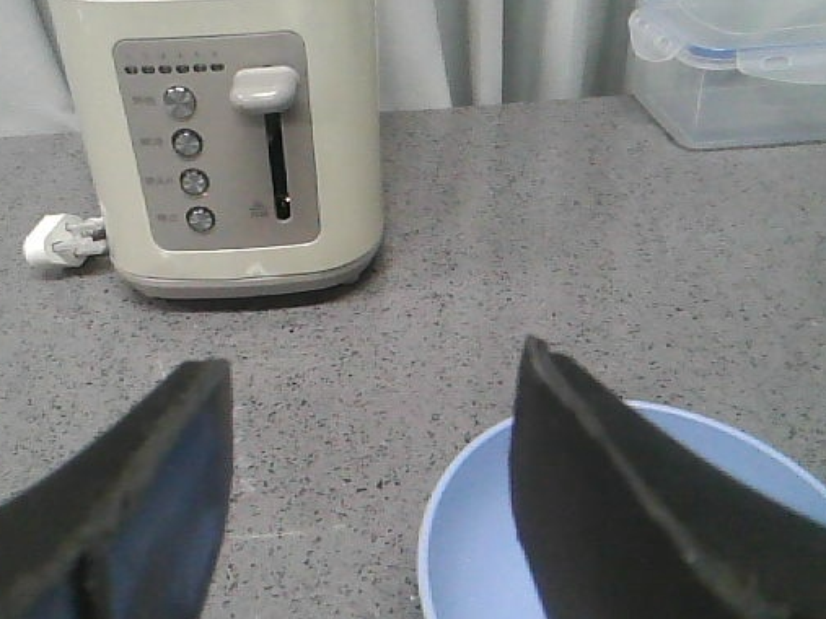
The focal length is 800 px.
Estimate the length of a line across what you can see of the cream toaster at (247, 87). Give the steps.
True size: about 14.0 cm
Edges: (74, 99), (376, 79)
Size in pixels = sqrt((376 - 74)^2 + (99 - 79)^2) = 303 px
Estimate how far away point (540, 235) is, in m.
0.480
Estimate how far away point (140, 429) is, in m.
0.092
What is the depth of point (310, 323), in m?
0.418
